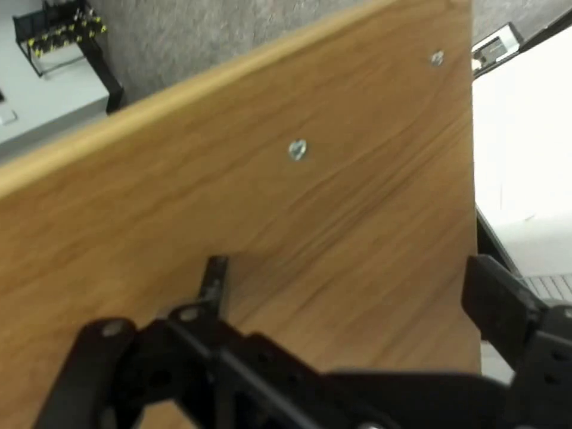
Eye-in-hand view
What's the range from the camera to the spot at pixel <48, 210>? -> 11.3 centimeters.
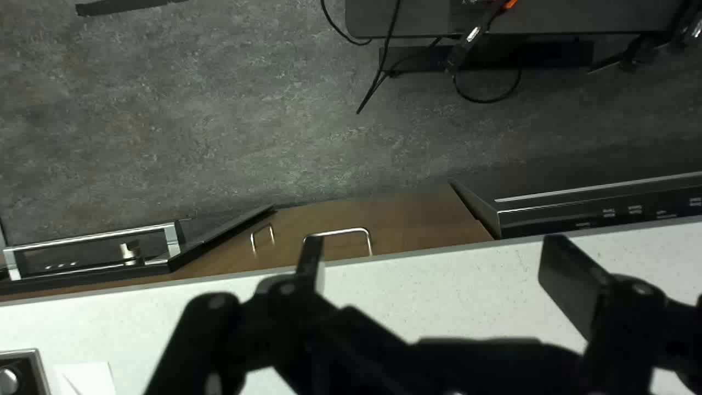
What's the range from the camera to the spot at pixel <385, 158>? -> 140.5 centimeters.
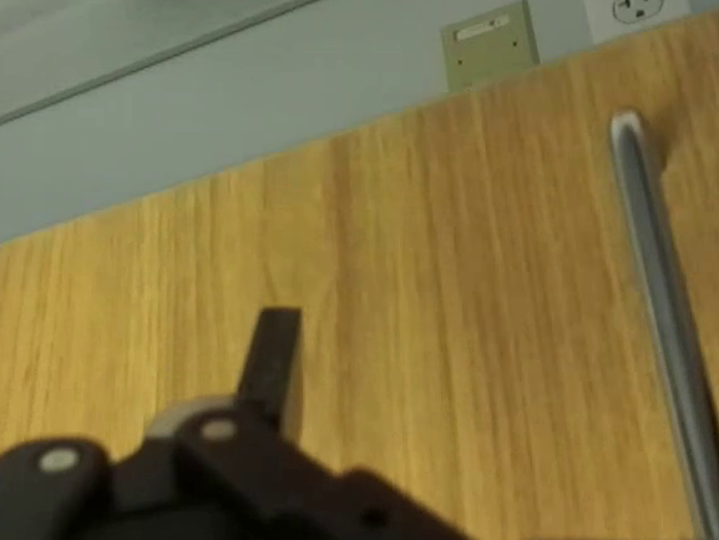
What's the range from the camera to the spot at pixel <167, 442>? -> 12.0 centimeters.
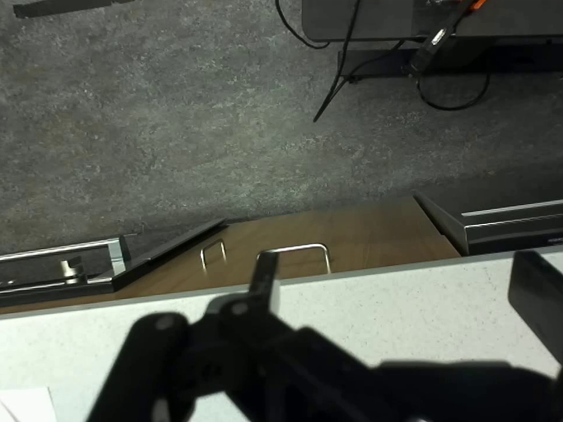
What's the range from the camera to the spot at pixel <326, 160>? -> 140.5 centimeters.
